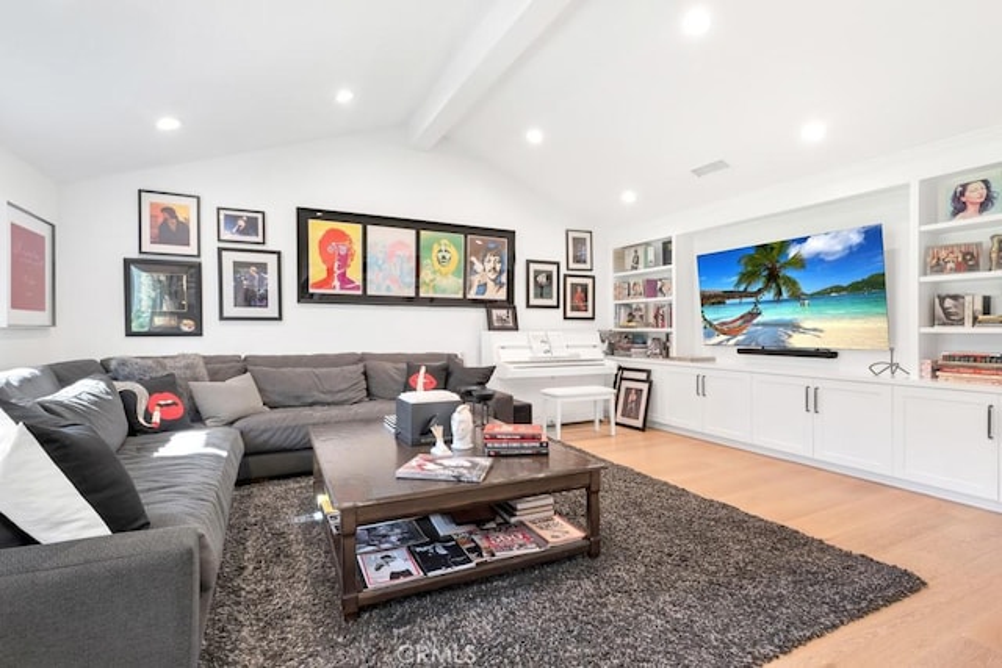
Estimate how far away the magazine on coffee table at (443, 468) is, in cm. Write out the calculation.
Edges: (399, 467), (488, 472)
Real size ~ 35.7 cm
Apparent size = sqrt((488 - 399)**2 + (472 - 467)**2) = 89 px
Focal length ~ 500 px
Distance = focal length * real size / apparent size = 500 * 35.7 / 89 = 200.6 cm
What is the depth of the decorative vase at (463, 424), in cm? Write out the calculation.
Edges: (462, 404), (462, 450)
Real size ~ 21.8 cm
Apparent size = 450 - 404 = 46 px
Distance = focal length * real size / apparent size = 500 * 21.8 / 46 = 237.0 cm
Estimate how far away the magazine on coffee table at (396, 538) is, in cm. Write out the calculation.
Edges: (356, 548), (429, 538)
Real size ~ 31.4 cm
Apparent size = sqrt((429 - 356)**2 + (548 - 538)**2) = 74 px
Distance = focal length * real size / apparent size = 500 * 31.4 / 74 = 212.2 cm
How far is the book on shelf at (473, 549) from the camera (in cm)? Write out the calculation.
Edges: (463, 532), (481, 563)
Real size ~ 14.5 cm
Apparent size = sqrt((481 - 463)**2 + (563 - 532)**2) = 36 px
Distance = focal length * real size / apparent size = 500 * 14.5 / 36 = 201.4 cm
